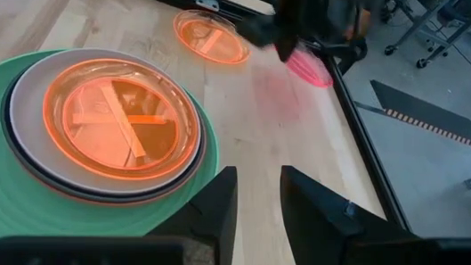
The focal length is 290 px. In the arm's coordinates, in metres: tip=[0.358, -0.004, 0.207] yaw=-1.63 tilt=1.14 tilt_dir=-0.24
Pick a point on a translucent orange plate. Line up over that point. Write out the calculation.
Translucent orange plate: at (121, 125)
Going straight down, the gripper lands: below the image
Gap right in the image: about -0.069 m
Gap up in the image: about 0.149 m
Image right, in the arm's axes = (cos(yaw), sin(yaw)) = (cos(-1.63), sin(-1.63)) = (-0.059, -0.998)
Image up, in the arm's axes = (-sin(yaw), cos(yaw)) = (0.998, -0.059)
Move = gap right * image right + gap up * image up = -0.069 * (-0.059, -0.998) + 0.149 * (0.998, -0.059) = (0.153, 0.060) m
New position = tip + move = (0.358, -0.004) + (0.153, 0.060) = (0.511, 0.056) m
Distance to move = sqrt(0.153^2 + 0.060^2) = 0.164 m
Already lined up (within 0.02 m)? 0.164 >= 0.02, so no
